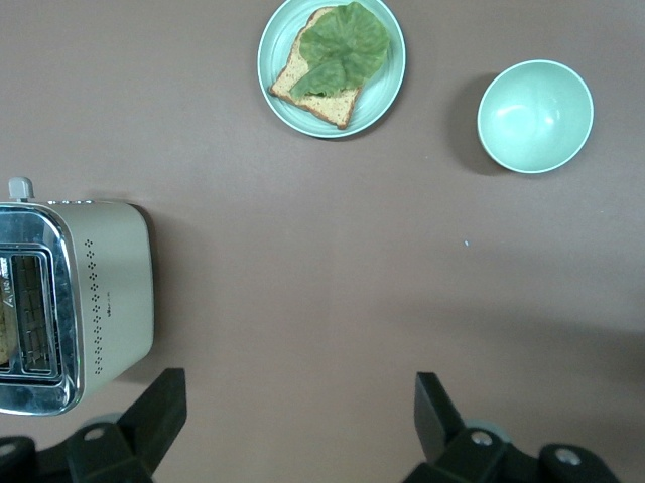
Between the point at (396, 459) and the toaster located at (96, 302), the object deeper in the scene is the point at (396, 459).
Between the point at (29, 454) and the toaster located at (96, 302), the distance is 427 millimeters.
The Euclidean distance from the point at (396, 459) to the point at (624, 459) measures 328 millimeters.
The vector from the point at (190, 278) to the point at (368, 207) has a length of 292 millimeters.
Of the point at (29, 454) and the point at (368, 207), the more distant from the viewpoint is the point at (368, 207).
The camera sees the point at (413, 226) at a depth of 560 millimeters.
Relative to the camera, the point at (415, 136) sits at a depth of 546 millimeters.
Straight-line distance, the point at (413, 226) to the point at (415, 136): 127 millimeters.
